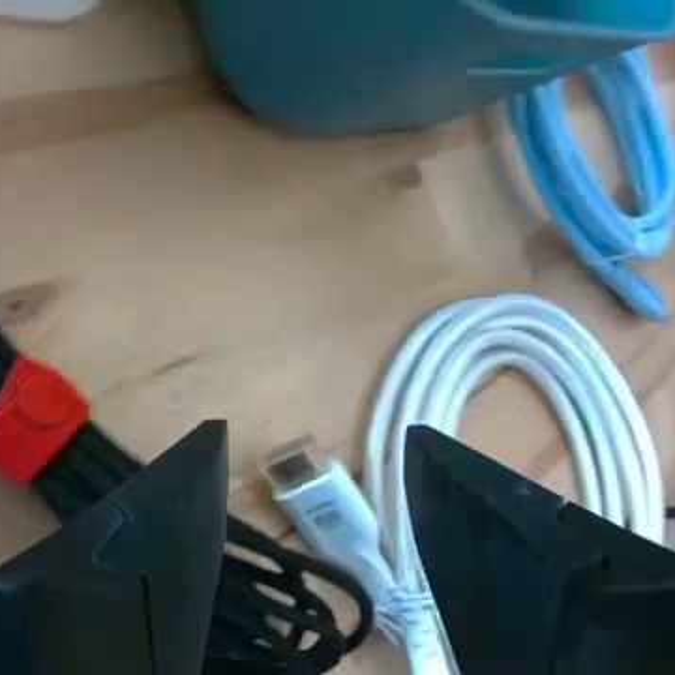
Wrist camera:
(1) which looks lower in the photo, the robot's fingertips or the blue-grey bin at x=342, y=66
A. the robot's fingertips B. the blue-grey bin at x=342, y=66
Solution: A.
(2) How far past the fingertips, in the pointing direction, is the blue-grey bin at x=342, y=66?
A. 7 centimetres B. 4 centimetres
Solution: A.
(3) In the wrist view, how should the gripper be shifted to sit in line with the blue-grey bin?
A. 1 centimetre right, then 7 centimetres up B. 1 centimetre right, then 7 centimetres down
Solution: A.
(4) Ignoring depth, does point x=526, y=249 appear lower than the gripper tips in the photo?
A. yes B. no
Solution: B.
